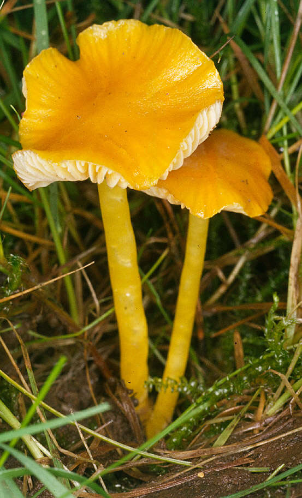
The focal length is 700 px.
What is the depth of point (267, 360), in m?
0.148
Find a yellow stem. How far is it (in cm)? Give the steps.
Location: (125, 291)
Endpoints: (104, 181), (142, 417)
Apparent size = √((142 − 104)² + (417 − 181)²) = 239 px
Physical size ≈ 5.1 cm
Depth = focal length × physical size ÷ apparent size = 700 × 5.1 ÷ 239 = 14.9 cm
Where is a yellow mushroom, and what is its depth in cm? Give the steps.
Location: (119, 139)
Endpoints: (119, 22), (138, 407)
Apparent size = √((138 − 119)² + (407 − 22)²) = 385 px
Physical size ≈ 7.5 cm
Depth = focal length × physical size ÷ apparent size = 700 × 7.5 ÷ 385 = 13.6 cm
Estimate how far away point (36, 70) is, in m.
0.137
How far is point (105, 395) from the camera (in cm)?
16.5
